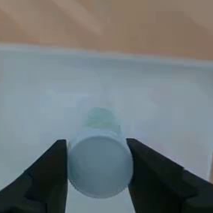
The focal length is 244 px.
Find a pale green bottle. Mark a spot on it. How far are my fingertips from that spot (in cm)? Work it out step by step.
Where the fingertips would meet: pixel (98, 152), depth ≈ 10.9 cm
Pale green bottle: pixel (97, 158), depth ≈ 9.1 cm
Ahead = object depth - fingertip depth = 9.1 - 10.9 = -1.8 cm
Right of the fingertips ≈ -0.2 cm
Down from the fingertips ≈ -0.1 cm
Distance = sqrt(ahead^2 + right^2 + down^2) = sqrt((-1.8)^2 + (-0.2)^2 + (-0.1)^2) = 1.8 cm
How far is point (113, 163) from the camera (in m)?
0.091
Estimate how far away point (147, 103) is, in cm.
18.6
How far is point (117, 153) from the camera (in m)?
0.090
